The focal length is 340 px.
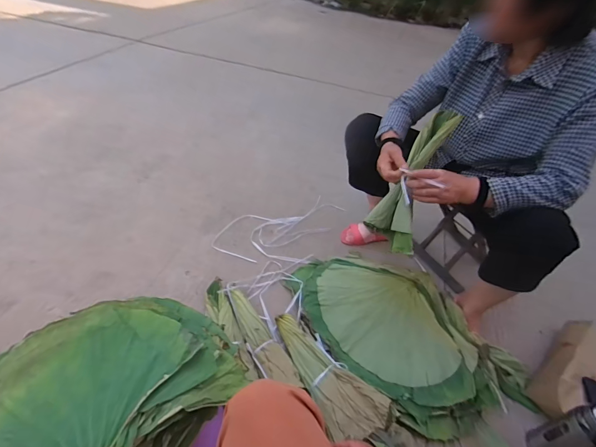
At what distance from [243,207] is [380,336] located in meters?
0.781

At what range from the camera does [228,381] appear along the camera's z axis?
2.451 ft

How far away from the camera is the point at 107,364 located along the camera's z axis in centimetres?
68.5

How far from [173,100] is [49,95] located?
785mm

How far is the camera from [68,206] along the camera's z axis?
55.51 inches

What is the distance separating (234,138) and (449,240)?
1407 mm

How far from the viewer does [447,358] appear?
3.442 feet

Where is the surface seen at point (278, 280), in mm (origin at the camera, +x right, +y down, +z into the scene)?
(-76, 210, 1253)

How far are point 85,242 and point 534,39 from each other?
1.545m

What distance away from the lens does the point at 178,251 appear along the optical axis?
4.182ft

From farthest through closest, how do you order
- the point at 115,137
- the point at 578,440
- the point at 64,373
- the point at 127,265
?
1. the point at 115,137
2. the point at 127,265
3. the point at 578,440
4. the point at 64,373

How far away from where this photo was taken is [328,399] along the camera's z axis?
0.930 meters

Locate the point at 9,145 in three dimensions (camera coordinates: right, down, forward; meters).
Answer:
(-1.441, -0.386, 1.630)

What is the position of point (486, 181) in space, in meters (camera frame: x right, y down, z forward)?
(0.461, -0.103, 0.859)

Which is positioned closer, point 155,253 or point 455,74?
point 455,74

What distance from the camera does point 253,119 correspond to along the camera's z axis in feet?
8.263

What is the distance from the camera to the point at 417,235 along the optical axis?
1.458 metres

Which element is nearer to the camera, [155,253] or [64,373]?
[64,373]

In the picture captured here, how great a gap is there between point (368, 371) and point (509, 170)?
709 millimetres

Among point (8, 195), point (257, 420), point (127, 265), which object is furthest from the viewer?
point (8, 195)

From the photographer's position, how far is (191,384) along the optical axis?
672mm

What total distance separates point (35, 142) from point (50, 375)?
5.026 feet
